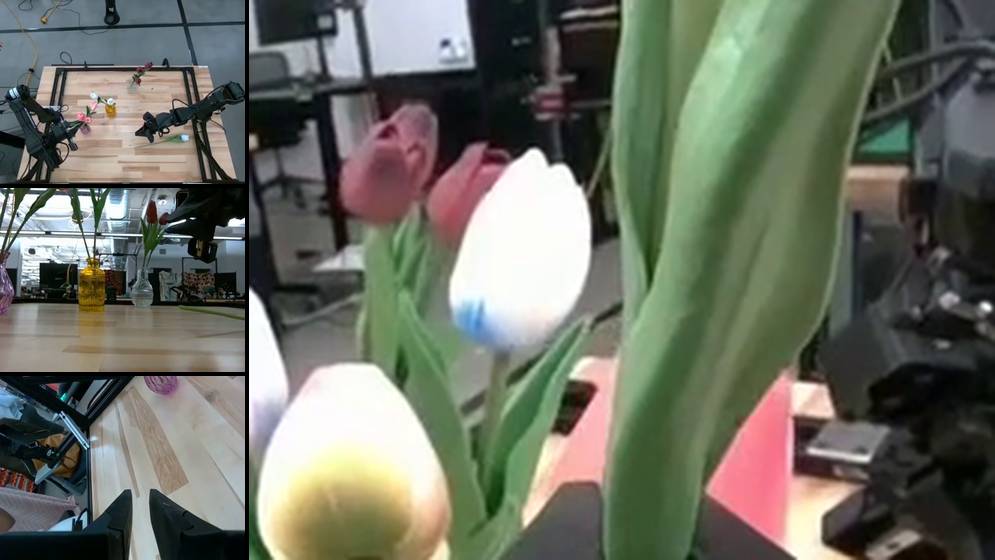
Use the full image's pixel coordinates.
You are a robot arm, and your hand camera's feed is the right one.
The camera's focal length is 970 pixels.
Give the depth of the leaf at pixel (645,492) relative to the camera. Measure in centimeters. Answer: 8.6
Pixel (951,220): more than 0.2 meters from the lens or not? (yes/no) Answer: Yes.
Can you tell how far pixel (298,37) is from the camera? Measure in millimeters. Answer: 4071
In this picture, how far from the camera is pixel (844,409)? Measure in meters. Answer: 0.403
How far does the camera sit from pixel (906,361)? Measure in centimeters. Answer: 37.8
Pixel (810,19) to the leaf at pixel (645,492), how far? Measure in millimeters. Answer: 42
